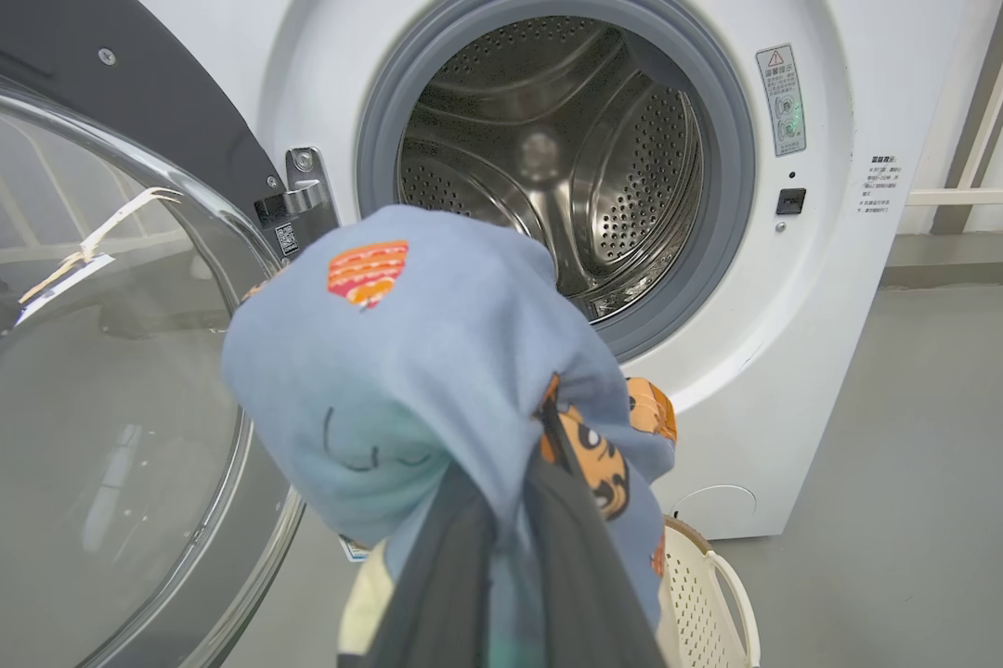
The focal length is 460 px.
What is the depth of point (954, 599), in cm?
51.4
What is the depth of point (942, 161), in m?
1.213
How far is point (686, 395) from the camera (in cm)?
47.0
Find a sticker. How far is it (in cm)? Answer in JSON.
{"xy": [774, 58], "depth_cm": 32.4}
